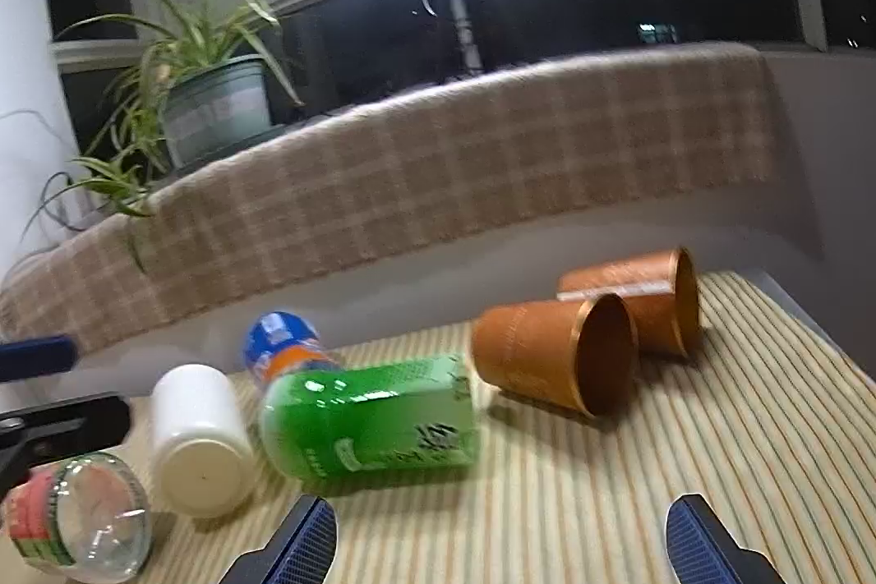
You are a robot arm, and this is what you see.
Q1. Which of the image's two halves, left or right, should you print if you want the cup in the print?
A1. Right.

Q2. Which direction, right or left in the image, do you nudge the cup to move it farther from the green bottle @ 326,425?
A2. Right.

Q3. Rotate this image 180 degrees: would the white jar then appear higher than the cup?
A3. Yes.

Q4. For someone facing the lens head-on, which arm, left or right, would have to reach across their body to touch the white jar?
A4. Left.

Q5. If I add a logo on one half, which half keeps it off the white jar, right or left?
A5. Right.

